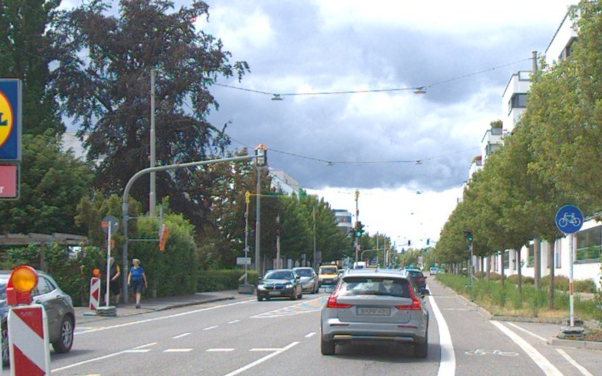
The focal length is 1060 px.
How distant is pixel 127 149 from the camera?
68804mm

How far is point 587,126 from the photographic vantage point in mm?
20663

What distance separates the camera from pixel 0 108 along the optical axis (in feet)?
115

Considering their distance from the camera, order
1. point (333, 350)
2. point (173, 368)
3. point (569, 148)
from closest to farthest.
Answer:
point (173, 368)
point (333, 350)
point (569, 148)

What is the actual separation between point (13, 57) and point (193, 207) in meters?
15.7

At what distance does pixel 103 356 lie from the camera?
1876cm

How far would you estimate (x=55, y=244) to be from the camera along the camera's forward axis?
40635 millimetres

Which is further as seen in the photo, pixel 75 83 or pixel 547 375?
pixel 75 83

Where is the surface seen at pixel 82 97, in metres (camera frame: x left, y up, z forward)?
(13.50, 5.25, 67.32)

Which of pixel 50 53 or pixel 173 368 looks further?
pixel 50 53

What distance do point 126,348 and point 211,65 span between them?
50322 mm

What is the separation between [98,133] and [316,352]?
4976 centimetres

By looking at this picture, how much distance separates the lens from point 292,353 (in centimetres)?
1822

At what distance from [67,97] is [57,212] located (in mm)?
25885

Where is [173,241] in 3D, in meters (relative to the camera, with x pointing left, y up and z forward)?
(6.02, -2.43, 50.64)

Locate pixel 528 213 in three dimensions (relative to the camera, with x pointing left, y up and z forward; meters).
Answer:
(-6.95, -0.74, 31.85)

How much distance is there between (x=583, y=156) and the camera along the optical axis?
68.0ft

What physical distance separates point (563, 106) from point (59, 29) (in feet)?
179

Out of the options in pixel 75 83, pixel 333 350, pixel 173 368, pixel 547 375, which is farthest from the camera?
pixel 75 83

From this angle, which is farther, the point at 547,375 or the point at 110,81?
the point at 110,81

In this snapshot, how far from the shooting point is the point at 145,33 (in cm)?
6860

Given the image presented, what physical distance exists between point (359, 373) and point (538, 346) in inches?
268

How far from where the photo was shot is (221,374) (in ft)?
48.4
